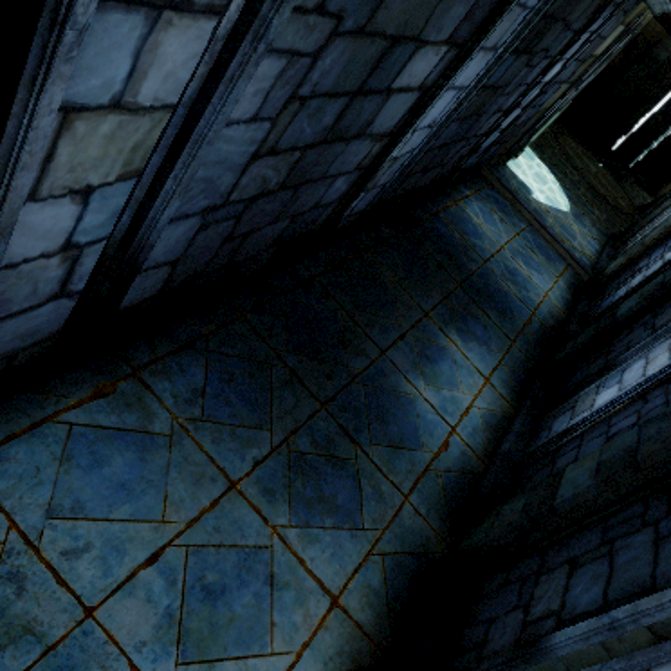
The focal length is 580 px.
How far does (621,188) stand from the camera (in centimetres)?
1730

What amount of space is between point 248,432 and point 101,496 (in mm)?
1103

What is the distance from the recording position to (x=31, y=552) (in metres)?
3.37

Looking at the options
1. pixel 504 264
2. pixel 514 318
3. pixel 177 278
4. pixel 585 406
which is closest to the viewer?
pixel 177 278

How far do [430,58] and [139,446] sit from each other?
11.3 feet

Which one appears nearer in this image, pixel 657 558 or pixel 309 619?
pixel 657 558

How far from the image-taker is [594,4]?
6.39 meters

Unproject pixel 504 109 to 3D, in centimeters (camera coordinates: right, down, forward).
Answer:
(235, -315, 759)

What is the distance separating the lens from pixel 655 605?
8.59 ft

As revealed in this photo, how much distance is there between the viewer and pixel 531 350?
302 inches

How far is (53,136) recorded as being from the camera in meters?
2.30

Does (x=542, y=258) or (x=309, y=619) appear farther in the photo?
(x=542, y=258)

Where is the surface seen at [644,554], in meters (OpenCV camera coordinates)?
(1.68, 1.18, 3.00)

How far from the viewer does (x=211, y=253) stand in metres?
4.43

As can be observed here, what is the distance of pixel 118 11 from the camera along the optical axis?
1976 millimetres

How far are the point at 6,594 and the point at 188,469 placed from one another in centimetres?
116

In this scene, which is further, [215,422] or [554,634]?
[215,422]

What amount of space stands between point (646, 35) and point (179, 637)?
2123 centimetres

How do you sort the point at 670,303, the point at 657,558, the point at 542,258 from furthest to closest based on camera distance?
the point at 542,258
the point at 670,303
the point at 657,558

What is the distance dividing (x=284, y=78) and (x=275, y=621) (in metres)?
3.24

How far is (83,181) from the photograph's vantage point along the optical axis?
2638 millimetres

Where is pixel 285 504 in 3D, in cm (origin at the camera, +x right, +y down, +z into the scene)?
(-33, 120, 432)

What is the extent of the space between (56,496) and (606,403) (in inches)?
174
